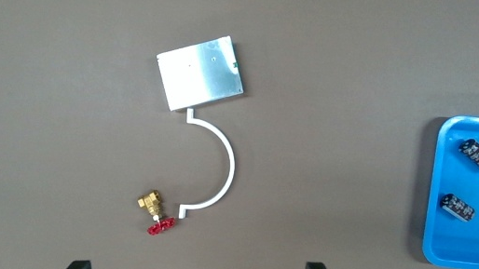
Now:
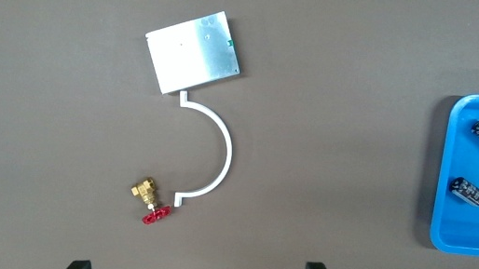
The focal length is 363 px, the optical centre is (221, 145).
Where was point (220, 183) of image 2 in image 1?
[223, 197]
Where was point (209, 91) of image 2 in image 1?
[214, 109]
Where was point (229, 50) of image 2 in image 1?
[234, 71]
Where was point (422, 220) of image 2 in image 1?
[415, 234]
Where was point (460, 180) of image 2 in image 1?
[450, 196]
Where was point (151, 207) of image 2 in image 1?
[156, 218]
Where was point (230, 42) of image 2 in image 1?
[235, 64]
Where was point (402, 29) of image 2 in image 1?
[392, 55]
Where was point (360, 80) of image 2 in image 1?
[354, 101]
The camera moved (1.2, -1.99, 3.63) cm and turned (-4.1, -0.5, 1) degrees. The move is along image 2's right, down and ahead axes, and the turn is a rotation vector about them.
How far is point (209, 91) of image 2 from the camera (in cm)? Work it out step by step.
Same point in image 1: (214, 109)
Lens distortion: small
With the camera's turn undone = (214, 109) rotated by (4.1, 0.5, -1) degrees = (216, 83)
Shift in y = 83 - 91 = -8 px, too small to triangulate
Depth by eye ≈ 61.3 cm
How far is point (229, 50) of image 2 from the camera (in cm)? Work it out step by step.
Same point in image 1: (234, 71)
Lens distortion: small
With the camera's turn undone = (234, 71) rotated by (4.1, 0.5, -1) degrees = (236, 43)
Shift in x = 236 - 229 = 7 px, too small to triangulate
Depth by eye ≈ 56.6 cm
